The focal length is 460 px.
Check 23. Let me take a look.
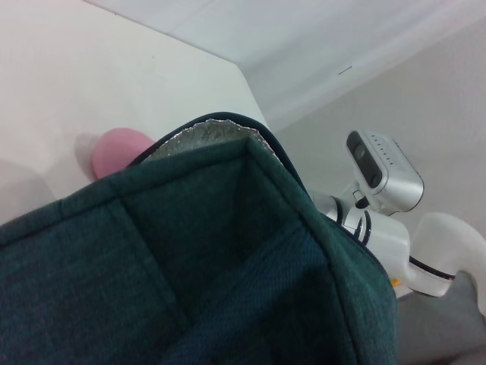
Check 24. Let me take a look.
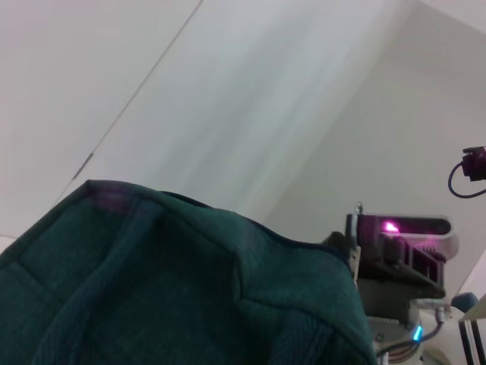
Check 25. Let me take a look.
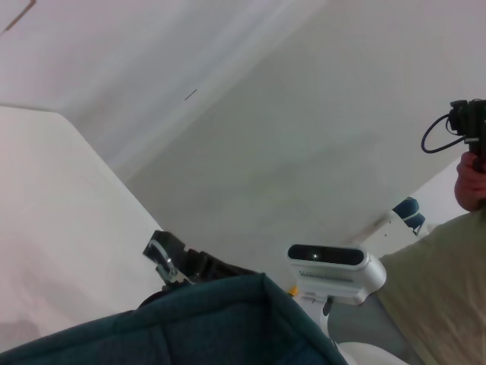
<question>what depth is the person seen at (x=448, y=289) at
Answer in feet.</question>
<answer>about 2.6 feet</answer>
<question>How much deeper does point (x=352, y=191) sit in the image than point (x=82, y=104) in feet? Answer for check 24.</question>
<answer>about 3.5 feet</answer>
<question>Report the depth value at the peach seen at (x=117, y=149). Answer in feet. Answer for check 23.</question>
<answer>about 1.4 feet</answer>
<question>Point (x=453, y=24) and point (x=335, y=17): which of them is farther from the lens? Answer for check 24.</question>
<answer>point (x=453, y=24)</answer>
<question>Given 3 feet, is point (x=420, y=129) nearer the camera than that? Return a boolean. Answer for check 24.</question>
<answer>false</answer>
